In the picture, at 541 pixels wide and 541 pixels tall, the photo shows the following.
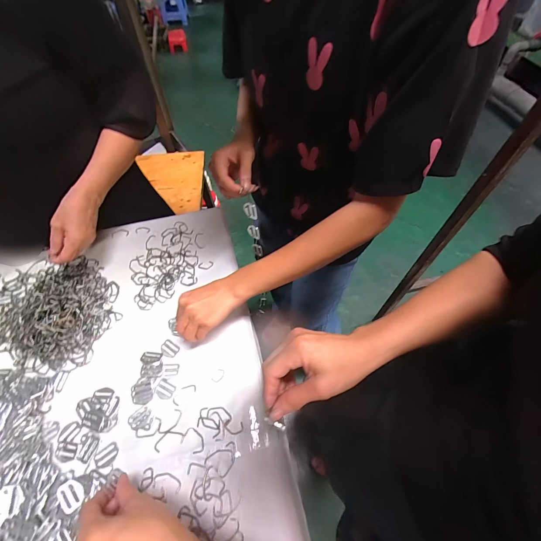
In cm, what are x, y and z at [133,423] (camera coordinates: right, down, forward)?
(-19.8, 22.2, 41.8)

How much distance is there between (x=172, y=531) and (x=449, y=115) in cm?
47.6

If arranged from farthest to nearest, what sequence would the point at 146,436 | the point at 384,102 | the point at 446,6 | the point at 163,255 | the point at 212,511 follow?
1. the point at 163,255
2. the point at 146,436
3. the point at 212,511
4. the point at 384,102
5. the point at 446,6

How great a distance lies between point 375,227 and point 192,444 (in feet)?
1.288

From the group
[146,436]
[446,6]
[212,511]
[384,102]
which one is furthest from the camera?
[146,436]

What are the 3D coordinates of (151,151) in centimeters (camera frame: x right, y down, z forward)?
(-56.1, -56.1, 136.3)

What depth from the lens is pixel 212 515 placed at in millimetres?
363

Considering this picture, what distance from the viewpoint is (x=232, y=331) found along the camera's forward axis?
19.16 inches

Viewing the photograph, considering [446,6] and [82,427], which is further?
[82,427]

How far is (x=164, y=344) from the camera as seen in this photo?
0.480m

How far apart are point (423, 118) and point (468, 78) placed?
0.161 ft

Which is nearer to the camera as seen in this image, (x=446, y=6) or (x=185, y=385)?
(x=446, y=6)

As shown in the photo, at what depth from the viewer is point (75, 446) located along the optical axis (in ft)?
1.324

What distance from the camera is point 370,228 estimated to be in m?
0.386

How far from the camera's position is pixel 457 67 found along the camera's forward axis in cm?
26.8

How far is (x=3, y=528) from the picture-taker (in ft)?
1.092

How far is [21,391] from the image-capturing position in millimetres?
434

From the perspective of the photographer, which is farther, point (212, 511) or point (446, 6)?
point (212, 511)

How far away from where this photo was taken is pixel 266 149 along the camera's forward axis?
0.508 metres

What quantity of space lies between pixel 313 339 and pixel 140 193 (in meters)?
0.622

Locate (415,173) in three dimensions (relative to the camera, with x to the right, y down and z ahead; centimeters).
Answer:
(16.9, -11.3, 33.7)

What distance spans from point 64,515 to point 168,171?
89.6cm

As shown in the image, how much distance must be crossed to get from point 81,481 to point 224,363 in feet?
0.766
